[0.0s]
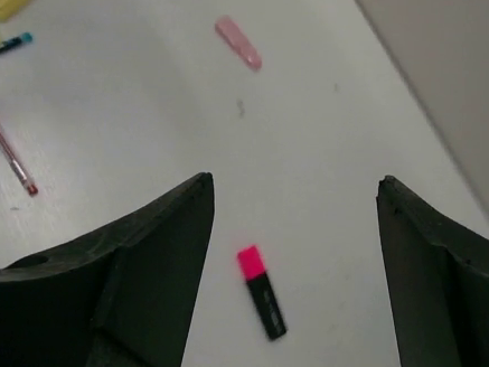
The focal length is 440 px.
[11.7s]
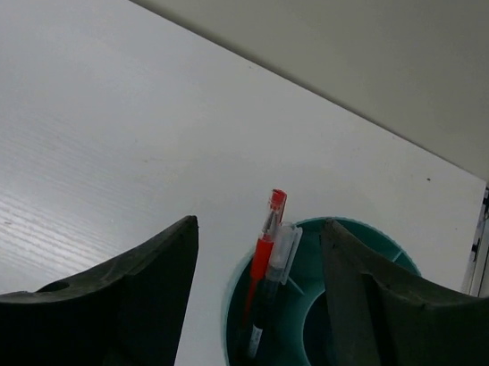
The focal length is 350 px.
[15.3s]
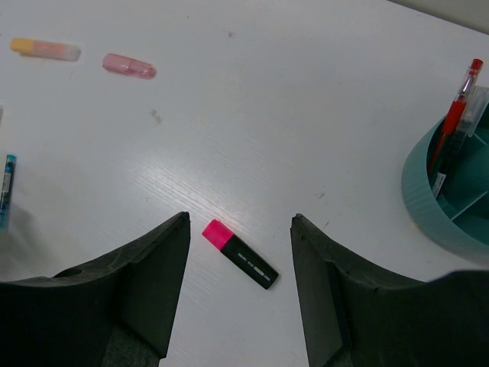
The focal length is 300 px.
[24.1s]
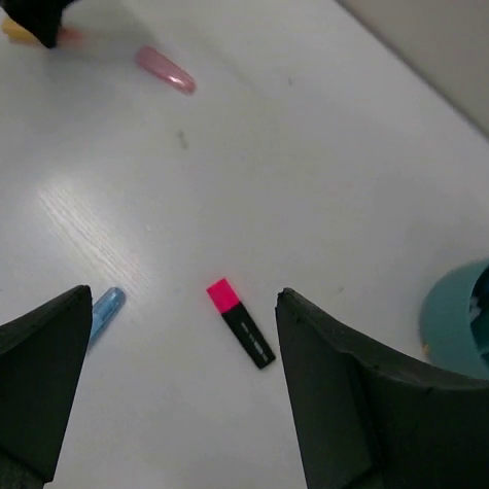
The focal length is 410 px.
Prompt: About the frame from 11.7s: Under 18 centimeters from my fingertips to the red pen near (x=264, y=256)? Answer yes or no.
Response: Yes

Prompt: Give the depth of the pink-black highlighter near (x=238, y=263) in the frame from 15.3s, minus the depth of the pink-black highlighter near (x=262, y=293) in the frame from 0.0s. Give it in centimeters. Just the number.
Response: -13.4

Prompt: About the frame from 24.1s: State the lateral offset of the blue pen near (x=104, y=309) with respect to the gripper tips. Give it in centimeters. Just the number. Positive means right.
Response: -9.6

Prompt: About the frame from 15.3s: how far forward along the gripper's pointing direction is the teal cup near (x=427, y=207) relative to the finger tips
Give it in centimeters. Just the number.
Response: 8.4

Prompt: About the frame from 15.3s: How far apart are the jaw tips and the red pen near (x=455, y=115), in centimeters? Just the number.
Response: 24.1

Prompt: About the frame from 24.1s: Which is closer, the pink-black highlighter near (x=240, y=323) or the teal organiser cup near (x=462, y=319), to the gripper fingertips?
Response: pink-black highlighter

